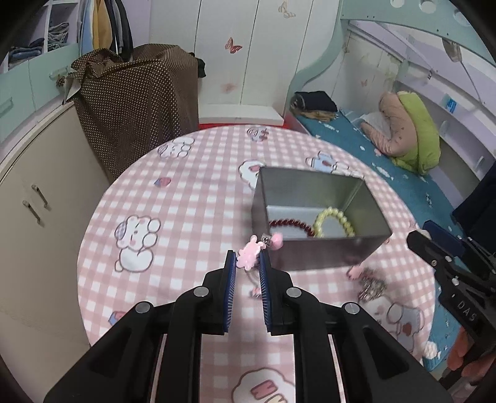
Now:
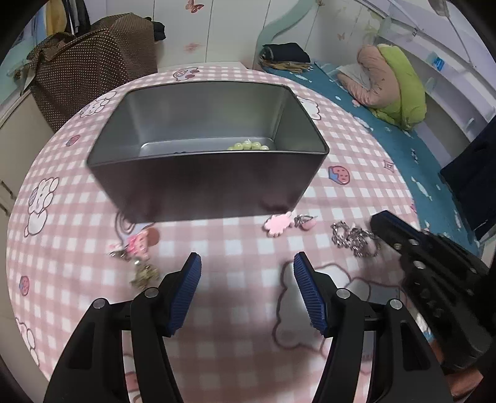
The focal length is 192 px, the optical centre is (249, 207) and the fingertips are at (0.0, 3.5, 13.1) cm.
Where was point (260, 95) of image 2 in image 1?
[344, 183]
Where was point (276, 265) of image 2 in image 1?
[355, 297]
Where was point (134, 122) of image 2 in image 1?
[264, 191]
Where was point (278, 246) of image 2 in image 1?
[355, 285]
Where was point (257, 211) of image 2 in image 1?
[342, 263]
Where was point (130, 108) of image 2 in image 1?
[261, 182]
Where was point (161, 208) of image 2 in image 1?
[284, 262]
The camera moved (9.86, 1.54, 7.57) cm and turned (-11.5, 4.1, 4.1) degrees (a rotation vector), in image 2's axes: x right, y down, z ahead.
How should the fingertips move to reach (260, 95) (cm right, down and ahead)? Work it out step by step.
In image 1: (344, 183)
Lens distortion: too large to triangulate
Estimated depth ≈ 15.9 cm
Right of the camera ≈ 1.1 cm
Down from the camera ≈ -10.6 cm
Offset = (right, down, depth) - fingertips = (1.1, -10.6, 15.9) - (0.0, 3.5, 13.1) = (1.1, -14.1, 2.8) cm
Would closing now pinch that exact spot? no
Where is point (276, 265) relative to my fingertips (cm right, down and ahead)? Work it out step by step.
In image 1: (355, 297)
Lens distortion: too large to triangulate
Estimated depth ≈ 13.5 cm
Right of the camera ≈ 2.0 cm
Down from the camera ≈ 4.2 cm
Offset = (right, down, depth) - fingertips = (2.0, 4.2, 13.5) - (0.0, 3.5, 13.1) = (2.0, 0.7, 0.4) cm
Would closing now pinch that exact spot? maybe
